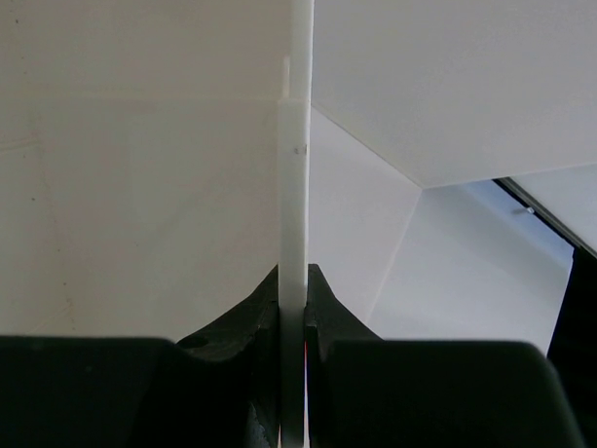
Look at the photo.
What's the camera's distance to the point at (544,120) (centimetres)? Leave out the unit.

37.4

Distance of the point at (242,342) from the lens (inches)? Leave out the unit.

2.8

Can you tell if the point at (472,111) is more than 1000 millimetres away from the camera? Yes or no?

no

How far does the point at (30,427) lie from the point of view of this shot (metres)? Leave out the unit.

0.030

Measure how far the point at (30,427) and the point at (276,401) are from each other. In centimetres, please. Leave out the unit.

6.0

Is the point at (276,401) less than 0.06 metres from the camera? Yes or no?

no

